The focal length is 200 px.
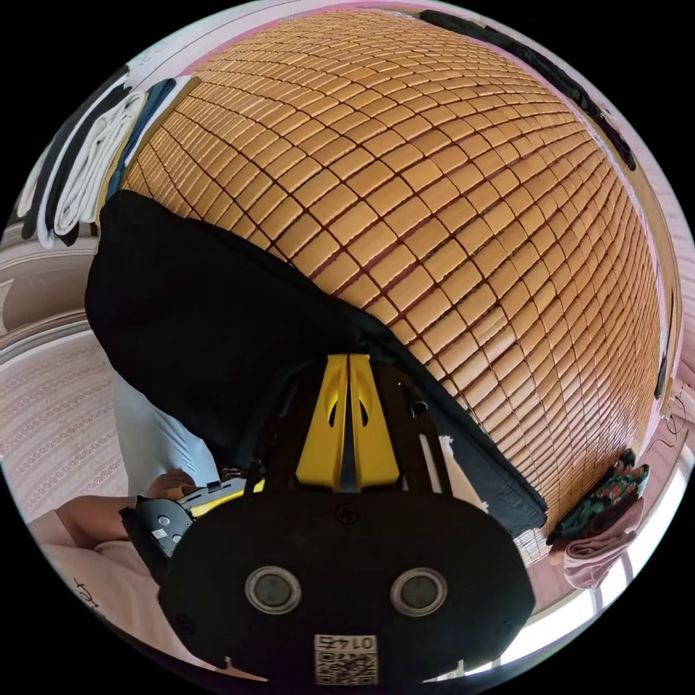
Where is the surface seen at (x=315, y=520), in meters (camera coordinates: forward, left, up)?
(0.042, 0.008, -0.043)

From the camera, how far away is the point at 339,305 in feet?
0.456

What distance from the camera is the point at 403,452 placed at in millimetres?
64

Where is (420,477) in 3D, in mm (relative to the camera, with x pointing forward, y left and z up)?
(56, -24, -40)

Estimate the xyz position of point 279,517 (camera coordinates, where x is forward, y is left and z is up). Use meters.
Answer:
(0.042, 0.018, -0.043)

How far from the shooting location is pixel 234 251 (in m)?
0.129

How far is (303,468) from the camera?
0.199ft

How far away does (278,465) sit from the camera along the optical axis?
61 mm

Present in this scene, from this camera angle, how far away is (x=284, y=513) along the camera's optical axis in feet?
0.140

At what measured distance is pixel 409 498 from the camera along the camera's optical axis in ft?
0.151

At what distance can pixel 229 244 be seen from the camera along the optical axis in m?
0.129

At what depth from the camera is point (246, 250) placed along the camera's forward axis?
13.0 cm
